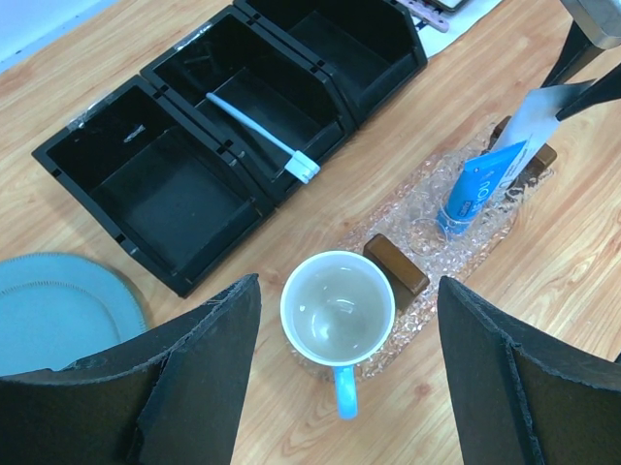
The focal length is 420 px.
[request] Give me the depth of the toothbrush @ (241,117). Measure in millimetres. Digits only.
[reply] 451
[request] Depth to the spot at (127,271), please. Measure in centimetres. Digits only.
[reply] 43.3
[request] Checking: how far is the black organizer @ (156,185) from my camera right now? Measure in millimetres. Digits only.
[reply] 462
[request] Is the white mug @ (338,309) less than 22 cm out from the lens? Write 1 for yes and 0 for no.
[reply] 0
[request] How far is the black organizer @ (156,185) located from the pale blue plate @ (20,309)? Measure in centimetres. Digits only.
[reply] 16.9
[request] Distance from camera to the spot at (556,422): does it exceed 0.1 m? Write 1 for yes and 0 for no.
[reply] 0
